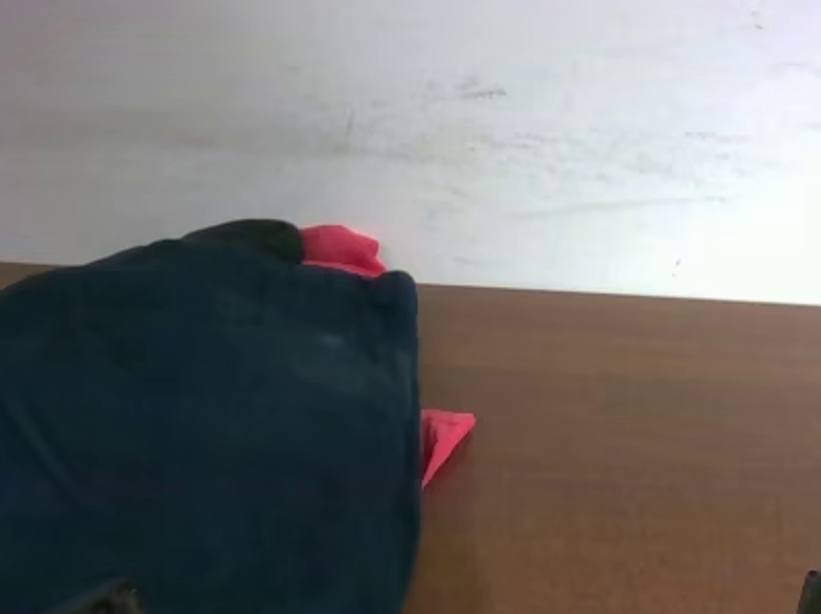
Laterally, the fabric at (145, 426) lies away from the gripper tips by 15.5 centimetres to the left.
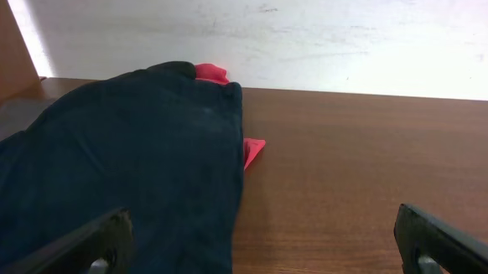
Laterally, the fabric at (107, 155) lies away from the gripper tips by 17.7 centimetres to the left.
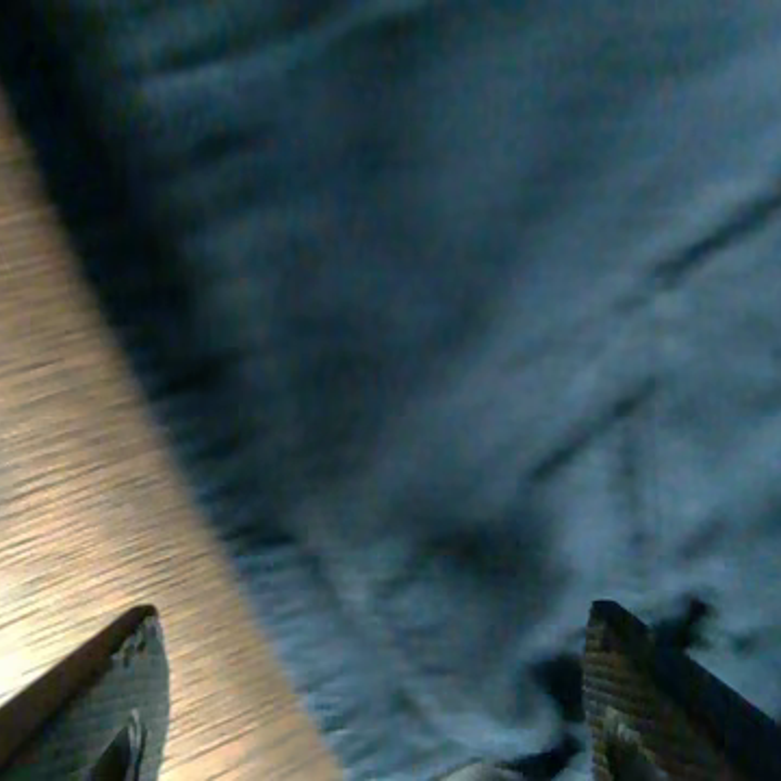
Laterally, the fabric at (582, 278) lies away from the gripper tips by 3.8 centimetres to the right.
